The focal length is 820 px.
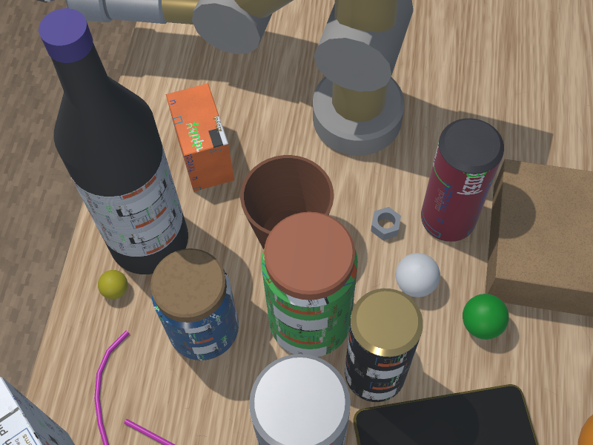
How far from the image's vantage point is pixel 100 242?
2.557 ft

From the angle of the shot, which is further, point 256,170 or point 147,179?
point 256,170

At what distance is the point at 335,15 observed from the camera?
2.268 ft

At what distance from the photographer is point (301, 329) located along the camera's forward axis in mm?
655

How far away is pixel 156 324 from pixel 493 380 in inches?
11.93

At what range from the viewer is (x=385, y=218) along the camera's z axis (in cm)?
78.4

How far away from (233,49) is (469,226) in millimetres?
286

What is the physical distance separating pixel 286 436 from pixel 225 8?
0.393m

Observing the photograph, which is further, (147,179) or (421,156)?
(421,156)

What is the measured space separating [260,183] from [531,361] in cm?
28.7

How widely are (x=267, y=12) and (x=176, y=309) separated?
11.58 inches

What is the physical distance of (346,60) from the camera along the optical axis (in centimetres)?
69.9

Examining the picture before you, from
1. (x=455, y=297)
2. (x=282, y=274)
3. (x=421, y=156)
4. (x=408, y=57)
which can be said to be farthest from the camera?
(x=408, y=57)

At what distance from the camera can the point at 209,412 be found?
0.703 metres

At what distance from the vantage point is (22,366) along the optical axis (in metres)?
1.611

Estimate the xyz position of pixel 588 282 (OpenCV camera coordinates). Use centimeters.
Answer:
(24.8, 5.1, 69.5)

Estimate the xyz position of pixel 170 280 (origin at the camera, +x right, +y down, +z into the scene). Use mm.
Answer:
(-99, 46, 643)

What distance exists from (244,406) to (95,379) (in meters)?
0.133

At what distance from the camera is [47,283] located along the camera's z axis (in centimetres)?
169.1

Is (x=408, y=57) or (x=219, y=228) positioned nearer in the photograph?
(x=219, y=228)

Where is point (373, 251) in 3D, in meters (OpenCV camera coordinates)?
(0.072, 0.028, 0.770)

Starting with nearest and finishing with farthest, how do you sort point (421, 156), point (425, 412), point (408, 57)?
1. point (425, 412)
2. point (421, 156)
3. point (408, 57)

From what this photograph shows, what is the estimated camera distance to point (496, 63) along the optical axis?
86.7cm
